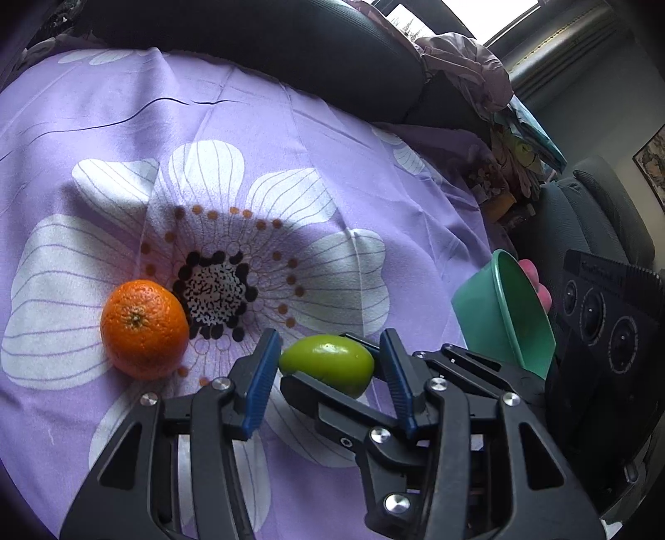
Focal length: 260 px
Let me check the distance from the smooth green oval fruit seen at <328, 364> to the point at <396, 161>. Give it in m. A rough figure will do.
Around 0.35 m.
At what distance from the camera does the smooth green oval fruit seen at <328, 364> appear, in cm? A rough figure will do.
Around 10 cm.
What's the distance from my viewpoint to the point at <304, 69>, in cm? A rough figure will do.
Around 34 cm.
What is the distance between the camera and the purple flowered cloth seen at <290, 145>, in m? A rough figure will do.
Around 0.22 m.
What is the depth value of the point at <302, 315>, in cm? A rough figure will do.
Around 14 cm.
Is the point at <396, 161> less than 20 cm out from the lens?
No.
